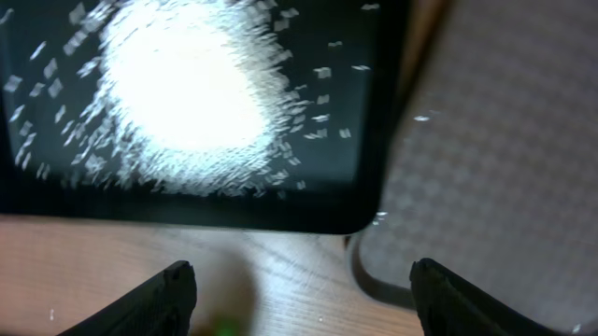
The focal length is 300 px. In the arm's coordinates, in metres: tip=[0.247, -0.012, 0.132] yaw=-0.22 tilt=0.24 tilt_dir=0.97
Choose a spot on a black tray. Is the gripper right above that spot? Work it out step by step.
Black tray: at (333, 206)
Spot straight below the gripper: (283, 170)
Error right in the picture ≈ 0.039 m
Error up in the picture ≈ -0.029 m
Picture right, in the arm's axes = (cos(yaw), sin(yaw)) = (cos(-0.22), sin(-0.22)) = (0.976, -0.218)
Picture up, in the arm's axes = (-sin(yaw), cos(yaw)) = (0.218, 0.976)
Move = error right × picture right + error up × picture up = 0.039 × (0.976, -0.218) + (-0.029) × (0.218, 0.976) = (0.032, -0.037) m
New position = tip + move = (0.247, -0.012) + (0.032, -0.037) = (0.279, -0.049) m
Length of the move = √(0.032² + (-0.037)²) = 0.049 m
Lined up (within 0.02 m)? 0.049 ≥ 0.02, so no
